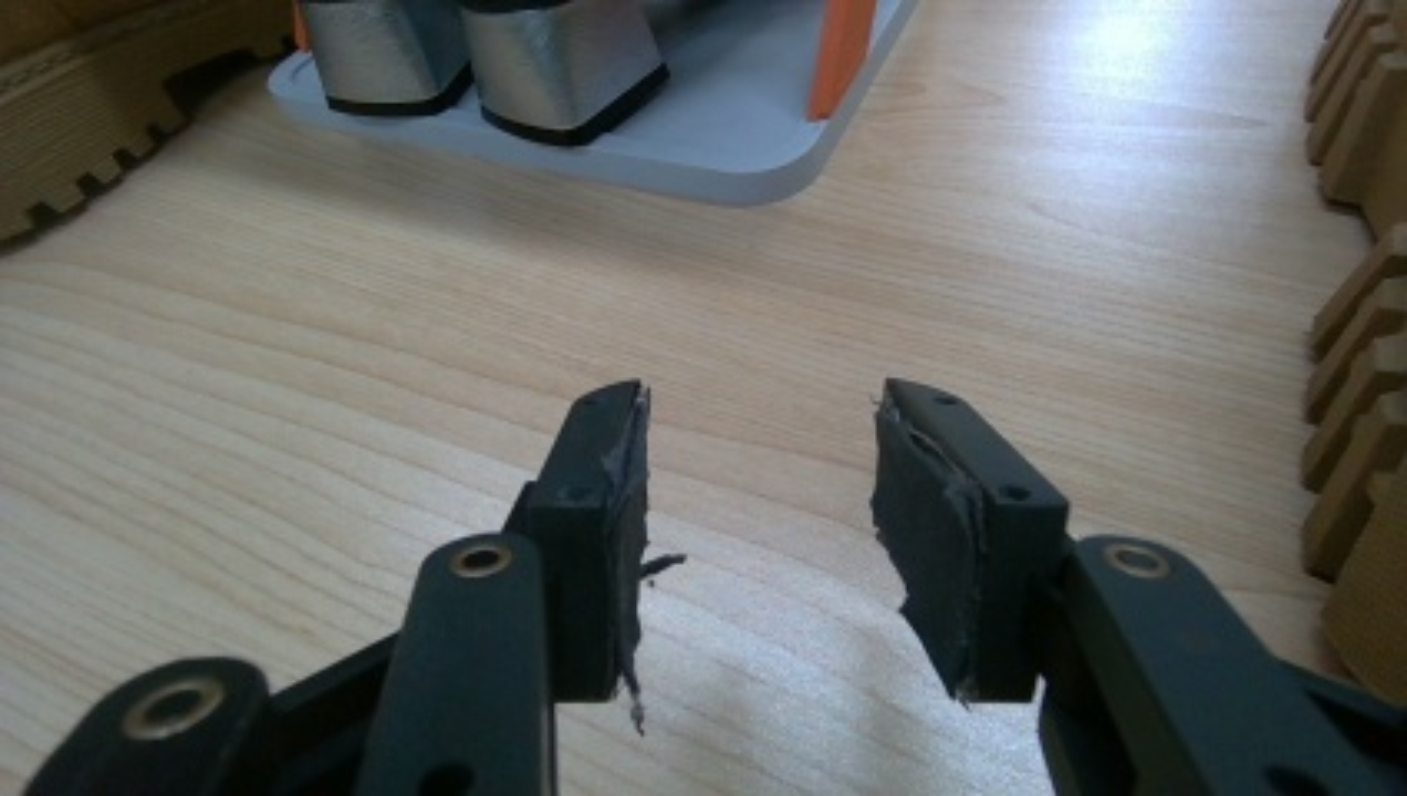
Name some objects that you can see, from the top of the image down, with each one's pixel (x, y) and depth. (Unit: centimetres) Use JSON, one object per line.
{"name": "orange plastic part", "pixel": [847, 71], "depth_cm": 22.5}
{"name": "gray plastic tray", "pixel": [728, 127], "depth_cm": 23.1}
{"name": "brown corrugated cardboard piece", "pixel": [1365, 615], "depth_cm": 11.7}

